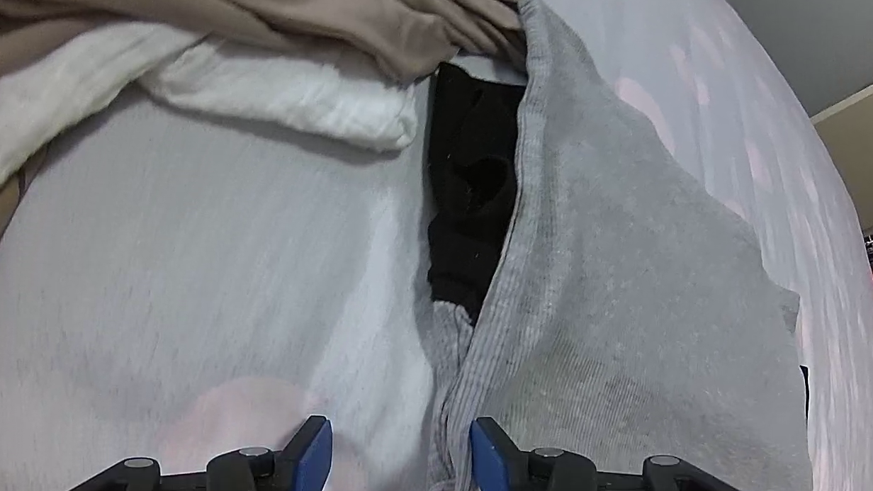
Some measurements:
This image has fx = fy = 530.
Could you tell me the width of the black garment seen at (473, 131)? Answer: around 3.2 cm
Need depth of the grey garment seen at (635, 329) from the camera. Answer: around 23.5 cm
